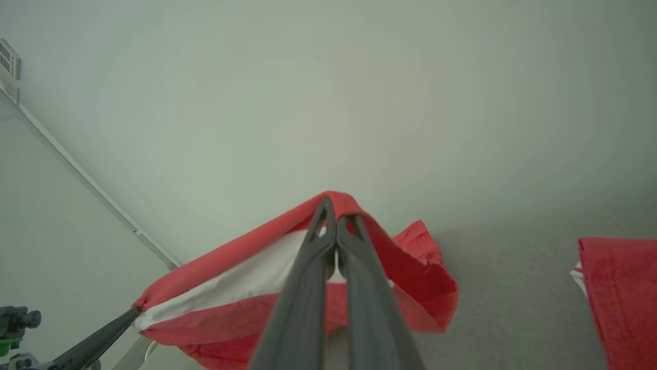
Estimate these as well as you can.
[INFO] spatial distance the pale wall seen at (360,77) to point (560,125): 276 mm
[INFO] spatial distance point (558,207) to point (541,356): 282 mm
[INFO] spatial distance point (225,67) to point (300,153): 207 mm
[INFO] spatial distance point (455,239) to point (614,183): 234 mm
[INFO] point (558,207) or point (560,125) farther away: point (558,207)
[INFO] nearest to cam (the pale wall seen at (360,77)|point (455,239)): point (455,239)
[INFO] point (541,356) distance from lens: 181 mm
